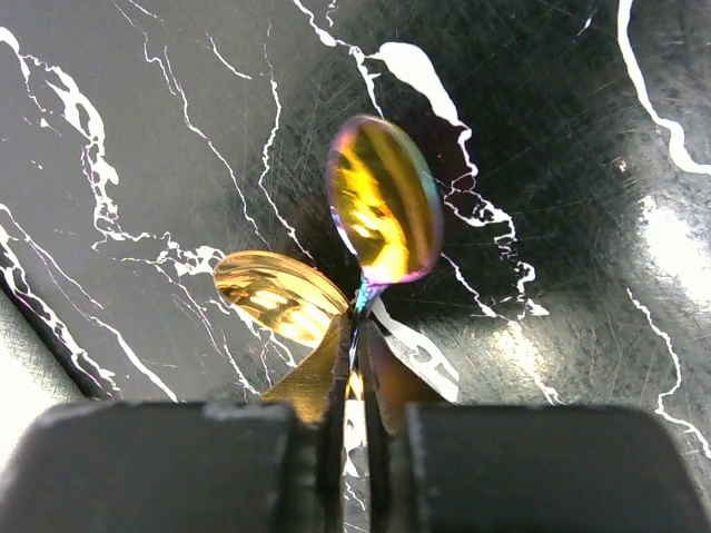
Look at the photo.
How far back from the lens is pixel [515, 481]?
0.030 m.
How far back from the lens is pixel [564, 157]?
0.103 m.
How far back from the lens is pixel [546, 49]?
0.094 m.
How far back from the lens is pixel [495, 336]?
0.133 m.
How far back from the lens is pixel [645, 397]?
0.123 m.
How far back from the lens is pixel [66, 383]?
0.259 m.
